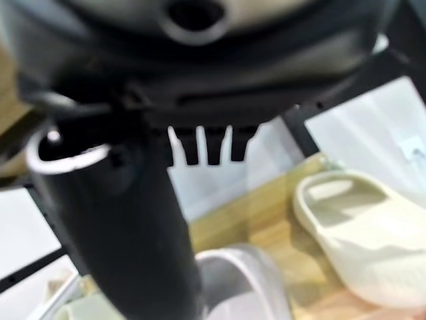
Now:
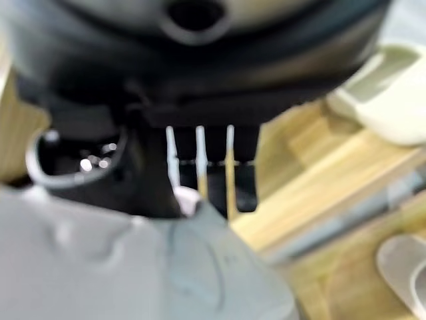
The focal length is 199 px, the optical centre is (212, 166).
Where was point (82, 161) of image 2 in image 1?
moved
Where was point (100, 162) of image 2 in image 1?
moved
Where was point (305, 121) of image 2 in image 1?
[270, 218]
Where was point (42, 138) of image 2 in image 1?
on the gripper
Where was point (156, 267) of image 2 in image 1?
out of view
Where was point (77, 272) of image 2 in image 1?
out of view
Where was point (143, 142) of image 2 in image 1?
on the gripper
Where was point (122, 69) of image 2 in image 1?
on the gripper
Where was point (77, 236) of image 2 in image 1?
out of view
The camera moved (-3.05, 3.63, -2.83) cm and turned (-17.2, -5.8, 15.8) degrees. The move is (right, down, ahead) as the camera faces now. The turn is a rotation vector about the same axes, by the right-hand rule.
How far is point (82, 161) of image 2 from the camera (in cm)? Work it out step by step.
Same point in image 1: it moved, so can't triangulate
Depth ≈ 5.8 cm
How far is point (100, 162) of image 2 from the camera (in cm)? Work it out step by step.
Same point in image 1: it moved, so can't triangulate
Depth ≈ 5.8 cm
